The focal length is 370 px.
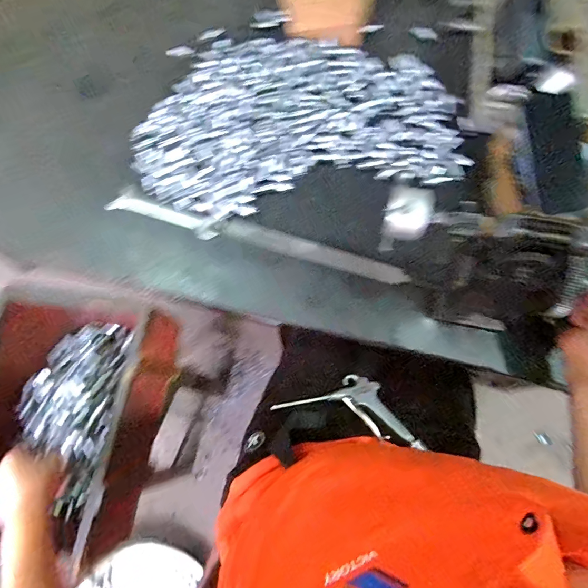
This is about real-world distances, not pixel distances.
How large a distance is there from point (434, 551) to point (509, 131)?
53.1cm

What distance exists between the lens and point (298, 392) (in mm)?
586

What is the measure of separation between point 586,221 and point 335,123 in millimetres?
376

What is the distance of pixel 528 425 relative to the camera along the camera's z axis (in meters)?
0.999

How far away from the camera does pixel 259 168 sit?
54.2cm

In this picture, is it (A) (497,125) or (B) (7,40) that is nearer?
(A) (497,125)

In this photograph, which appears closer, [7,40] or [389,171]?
[389,171]

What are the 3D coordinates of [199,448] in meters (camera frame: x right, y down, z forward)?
(-0.253, 0.412, 0.979)

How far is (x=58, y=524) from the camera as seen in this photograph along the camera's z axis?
56.5 cm

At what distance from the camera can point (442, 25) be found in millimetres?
618

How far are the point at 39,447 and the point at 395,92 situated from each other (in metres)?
0.808

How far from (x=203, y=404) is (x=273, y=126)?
0.738 meters

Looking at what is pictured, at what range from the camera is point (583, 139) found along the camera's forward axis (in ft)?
1.685

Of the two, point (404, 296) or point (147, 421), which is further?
point (147, 421)

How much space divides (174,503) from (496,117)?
1.064 meters

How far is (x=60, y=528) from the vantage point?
0.563 meters

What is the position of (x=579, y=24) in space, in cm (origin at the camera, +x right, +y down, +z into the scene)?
(40.1, -37.9, 51.5)

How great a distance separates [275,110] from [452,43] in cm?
30.5

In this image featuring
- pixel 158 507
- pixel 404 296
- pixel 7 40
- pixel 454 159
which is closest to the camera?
pixel 404 296

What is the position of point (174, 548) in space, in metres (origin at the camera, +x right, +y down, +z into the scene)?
(-0.298, 0.632, 0.910)

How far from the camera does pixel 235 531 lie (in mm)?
435

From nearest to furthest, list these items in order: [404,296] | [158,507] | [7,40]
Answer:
1. [404,296]
2. [7,40]
3. [158,507]

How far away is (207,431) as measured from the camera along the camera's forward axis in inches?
38.87
